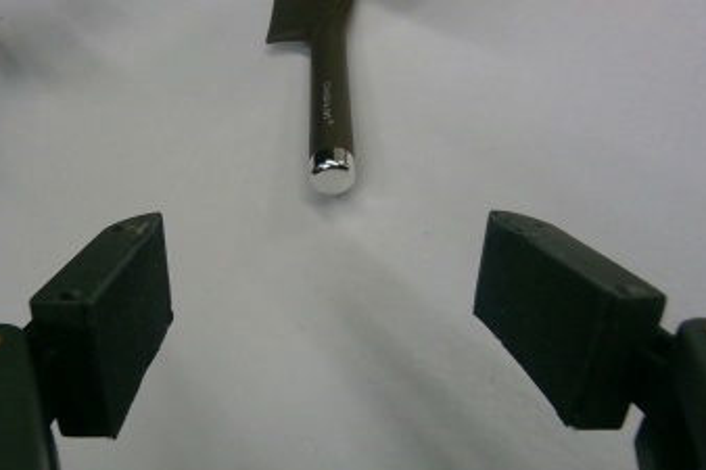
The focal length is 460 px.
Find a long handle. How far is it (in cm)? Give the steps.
Pixel: (331, 99)
Edge pixels: (312, 106), (349, 106)
Size in pixels = 349 - 312 = 37 px
Actual size ≈ 1.6 cm
Distance = focal length × actual size / size in pixels = 460 × 1.6 / 37 = 19.9 cm
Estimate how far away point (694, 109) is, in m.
0.18
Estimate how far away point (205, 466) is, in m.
0.15
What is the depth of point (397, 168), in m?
0.20
